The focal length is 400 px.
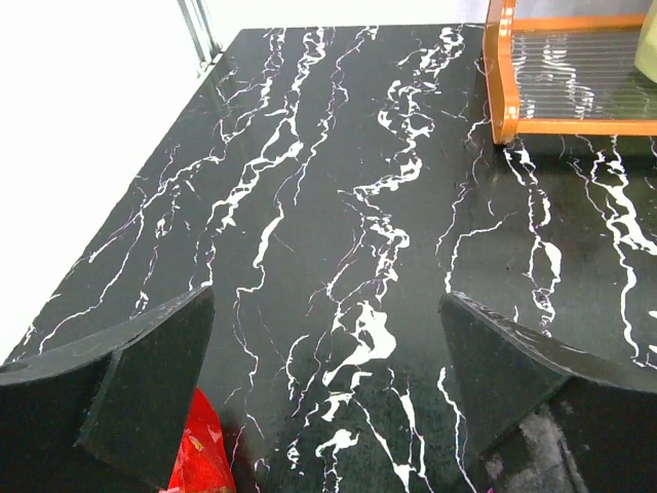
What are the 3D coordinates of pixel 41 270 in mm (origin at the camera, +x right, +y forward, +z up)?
(-223, 307, -16)

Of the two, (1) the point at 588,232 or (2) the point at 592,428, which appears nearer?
(2) the point at 592,428

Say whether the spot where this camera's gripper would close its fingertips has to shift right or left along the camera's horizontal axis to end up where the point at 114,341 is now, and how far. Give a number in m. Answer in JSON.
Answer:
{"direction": "left", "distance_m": 0.047}

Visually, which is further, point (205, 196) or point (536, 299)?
point (205, 196)

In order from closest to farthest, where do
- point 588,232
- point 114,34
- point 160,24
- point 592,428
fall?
point 592,428
point 588,232
point 114,34
point 160,24

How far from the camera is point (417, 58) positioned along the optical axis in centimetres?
43.2

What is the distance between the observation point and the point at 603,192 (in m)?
0.288

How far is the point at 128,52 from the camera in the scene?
421mm

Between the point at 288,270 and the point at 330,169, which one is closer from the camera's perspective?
the point at 288,270

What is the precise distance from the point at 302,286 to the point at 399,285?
0.212ft

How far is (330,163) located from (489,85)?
6.82 inches

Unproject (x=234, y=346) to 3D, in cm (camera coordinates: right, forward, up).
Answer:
(-5.9, 24.8, -6.0)

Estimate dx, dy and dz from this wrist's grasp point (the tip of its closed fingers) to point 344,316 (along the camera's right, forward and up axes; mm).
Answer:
(11, 102, -22)

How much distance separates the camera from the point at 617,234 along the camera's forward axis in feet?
0.868

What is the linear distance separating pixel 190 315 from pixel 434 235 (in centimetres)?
19.7

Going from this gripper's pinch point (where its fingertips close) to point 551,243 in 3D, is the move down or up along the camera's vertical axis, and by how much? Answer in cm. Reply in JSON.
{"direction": "up", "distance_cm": 2.4}

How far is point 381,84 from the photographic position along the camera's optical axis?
40.8 cm

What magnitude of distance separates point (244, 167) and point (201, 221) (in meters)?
0.066

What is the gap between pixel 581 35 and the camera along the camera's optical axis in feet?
1.339

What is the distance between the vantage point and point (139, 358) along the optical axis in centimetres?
9.2

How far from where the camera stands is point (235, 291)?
273 millimetres

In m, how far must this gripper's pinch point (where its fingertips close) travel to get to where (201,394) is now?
0.102

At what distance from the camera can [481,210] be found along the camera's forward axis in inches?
11.45

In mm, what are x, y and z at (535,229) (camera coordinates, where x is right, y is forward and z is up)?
(142, 275, 14)

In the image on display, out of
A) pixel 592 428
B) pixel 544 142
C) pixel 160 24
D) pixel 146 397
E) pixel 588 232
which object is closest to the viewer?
pixel 592 428

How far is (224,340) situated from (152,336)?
6.21 inches

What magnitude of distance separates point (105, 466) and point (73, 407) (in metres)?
0.019
